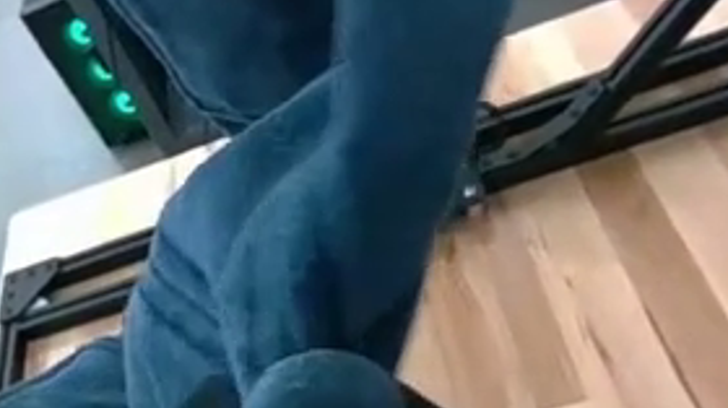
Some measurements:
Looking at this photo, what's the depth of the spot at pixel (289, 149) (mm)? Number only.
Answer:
118
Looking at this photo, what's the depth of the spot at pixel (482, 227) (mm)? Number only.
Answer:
693
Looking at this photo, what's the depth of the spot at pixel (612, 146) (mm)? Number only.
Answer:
706
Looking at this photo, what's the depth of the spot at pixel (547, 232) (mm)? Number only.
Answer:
671
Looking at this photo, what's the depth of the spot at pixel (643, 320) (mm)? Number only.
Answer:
597
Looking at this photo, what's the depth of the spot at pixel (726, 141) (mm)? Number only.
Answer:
685
